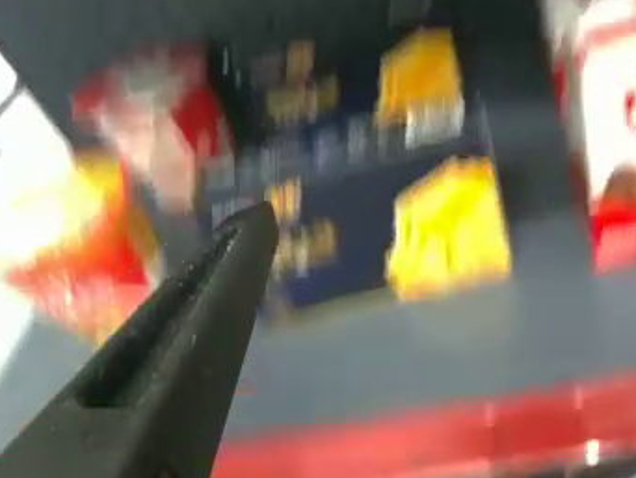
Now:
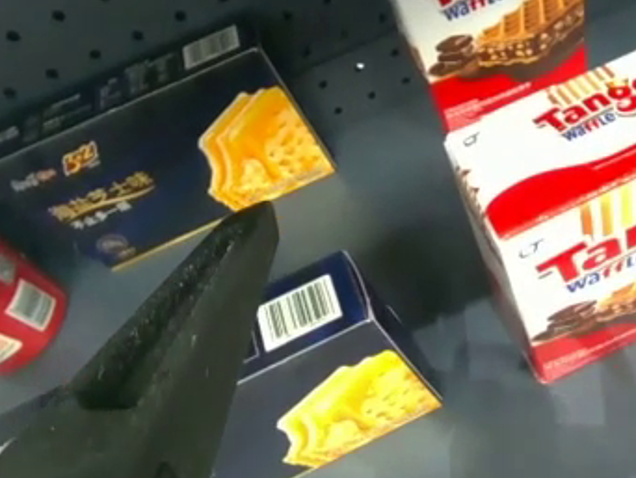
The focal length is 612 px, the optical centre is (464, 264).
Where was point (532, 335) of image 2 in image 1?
[595, 194]
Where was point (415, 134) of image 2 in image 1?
[535, 113]
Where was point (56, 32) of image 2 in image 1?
out of view
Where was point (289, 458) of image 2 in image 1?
[387, 264]
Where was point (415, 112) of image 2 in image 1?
[539, 100]
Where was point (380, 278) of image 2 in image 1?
hidden
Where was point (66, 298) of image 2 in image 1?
hidden
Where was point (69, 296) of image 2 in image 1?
hidden
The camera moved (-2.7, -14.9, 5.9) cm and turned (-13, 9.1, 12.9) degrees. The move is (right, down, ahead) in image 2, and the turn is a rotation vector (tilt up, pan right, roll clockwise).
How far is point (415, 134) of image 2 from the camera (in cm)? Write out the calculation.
In image 1: (535, 113)
Lens distortion: small
With the camera's turn undone = (535, 113) rotated by (13, -9.1, -12.9) degrees = (385, -47)
Shift in y = -47 − 134 = -181 px
Pixels from centre = -47 − 264 = -311 px
Depth = (focal length × move down − pixels from centre × move ahead) / shift = (612 × (-14.9) − (-311) × 5.9) / (-181) = (-9118.8 − (-1834.9)) / (-181) = -7283.9 / (-181) = 40.2 cm
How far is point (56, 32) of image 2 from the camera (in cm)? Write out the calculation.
In image 1: out of view, so can't triangulate
Depth ≈ 30.5 cm
